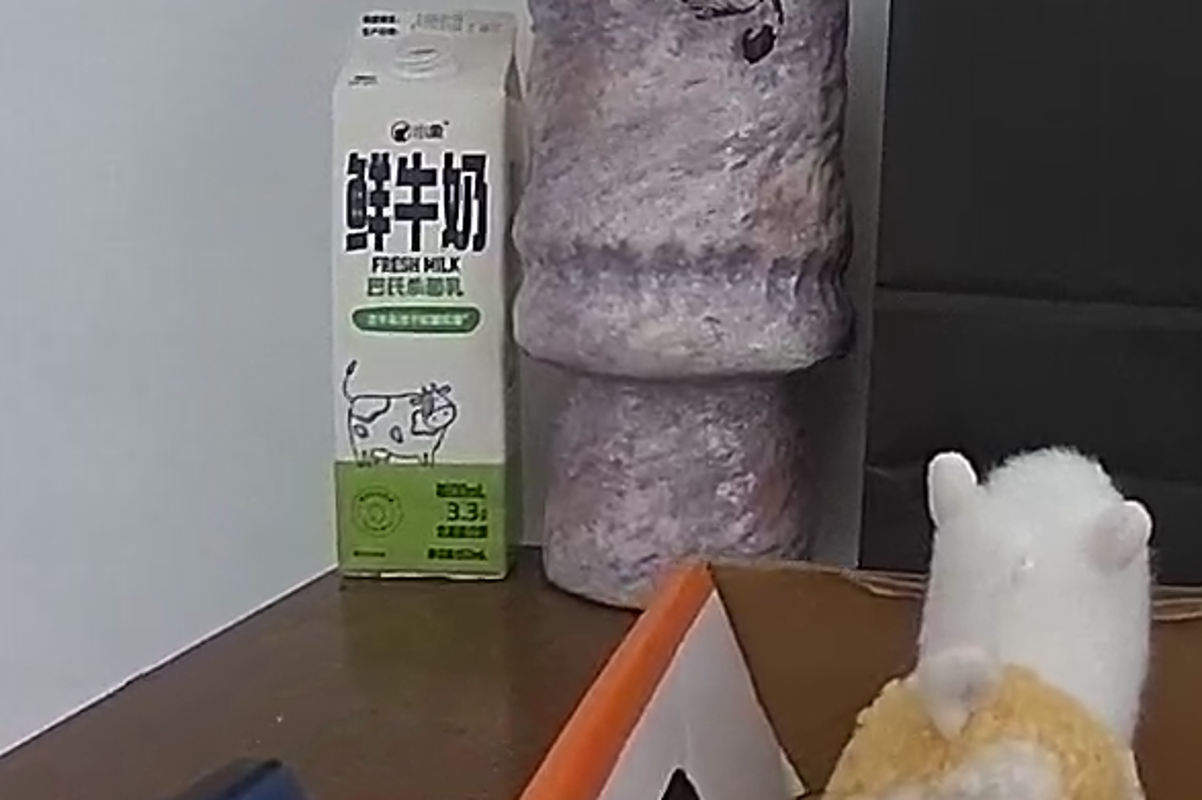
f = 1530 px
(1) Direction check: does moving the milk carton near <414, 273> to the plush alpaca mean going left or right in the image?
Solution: right
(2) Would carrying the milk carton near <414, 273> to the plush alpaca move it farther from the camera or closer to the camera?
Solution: closer
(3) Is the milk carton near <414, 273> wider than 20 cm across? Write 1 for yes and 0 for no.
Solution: 0
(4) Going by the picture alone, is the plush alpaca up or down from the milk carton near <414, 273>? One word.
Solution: down
